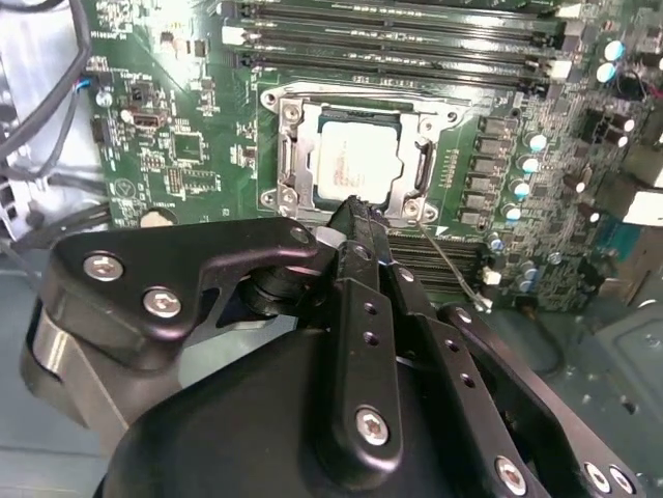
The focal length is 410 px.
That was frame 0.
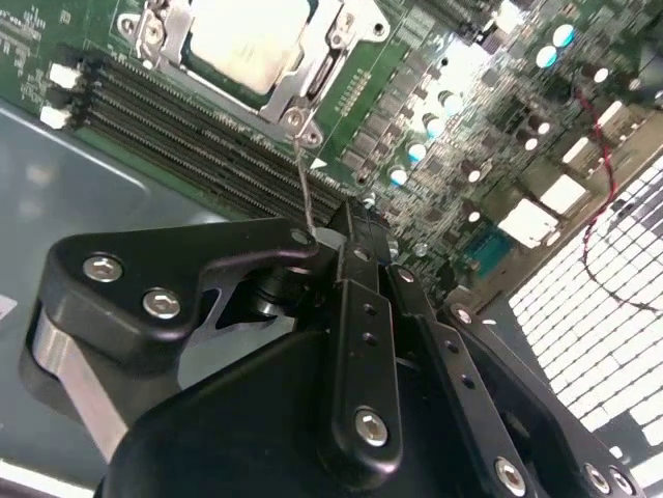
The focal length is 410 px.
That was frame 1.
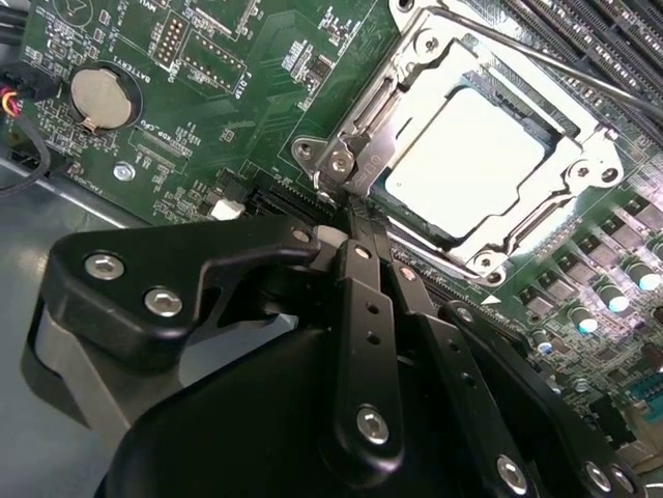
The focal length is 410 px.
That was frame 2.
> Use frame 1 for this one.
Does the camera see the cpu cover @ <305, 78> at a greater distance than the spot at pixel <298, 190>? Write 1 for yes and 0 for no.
0
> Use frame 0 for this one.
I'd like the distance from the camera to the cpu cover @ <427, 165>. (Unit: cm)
The camera is separated from the cpu cover @ <427, 165> by 21.8 cm.
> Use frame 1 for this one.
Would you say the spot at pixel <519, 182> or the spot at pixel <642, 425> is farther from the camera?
Of the spot at pixel <519, 182> and the spot at pixel <642, 425>, the more distant from the viewpoint is the spot at pixel <519, 182>.
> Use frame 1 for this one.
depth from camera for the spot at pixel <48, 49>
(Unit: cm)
Along the camera's viewing axis, the spot at pixel <48, 49> is 18.5 cm out.
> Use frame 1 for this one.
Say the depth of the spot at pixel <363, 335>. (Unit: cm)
The distance between the lens and the spot at pixel <363, 335> is 8.3 cm.
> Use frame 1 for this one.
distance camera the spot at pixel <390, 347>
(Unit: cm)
The depth of the spot at pixel <390, 347> is 8.3 cm.
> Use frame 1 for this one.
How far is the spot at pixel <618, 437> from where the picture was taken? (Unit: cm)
The spot at pixel <618, 437> is at a depth of 12.5 cm.
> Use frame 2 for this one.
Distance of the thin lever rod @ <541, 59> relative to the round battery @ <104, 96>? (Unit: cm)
The round battery @ <104, 96> and the thin lever rod @ <541, 59> sit about 14.1 cm from each other.
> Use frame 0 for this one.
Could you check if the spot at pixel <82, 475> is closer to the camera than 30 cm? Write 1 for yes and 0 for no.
1
